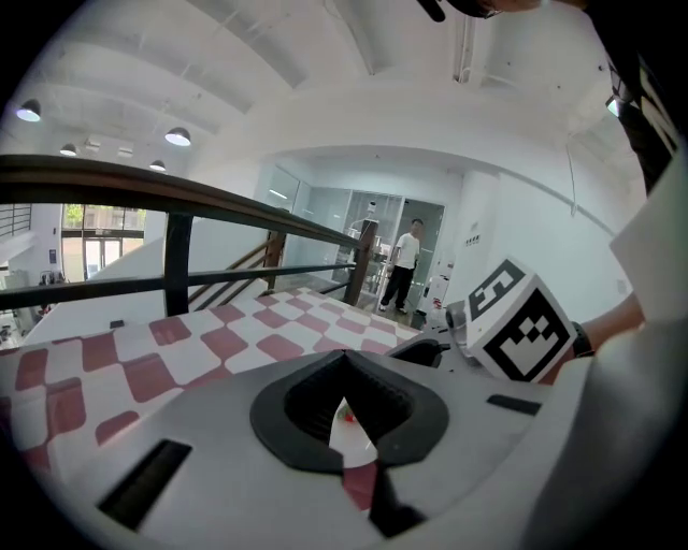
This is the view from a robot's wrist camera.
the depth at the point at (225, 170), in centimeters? Roughly 286.2 cm.
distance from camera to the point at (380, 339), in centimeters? Its depth is about 40.7 cm.
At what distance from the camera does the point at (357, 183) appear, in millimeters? It's 3493 mm away.
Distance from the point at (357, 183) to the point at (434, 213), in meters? It comes to 1.868 m.
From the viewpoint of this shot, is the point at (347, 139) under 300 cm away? Yep.
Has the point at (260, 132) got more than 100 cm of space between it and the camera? Yep.
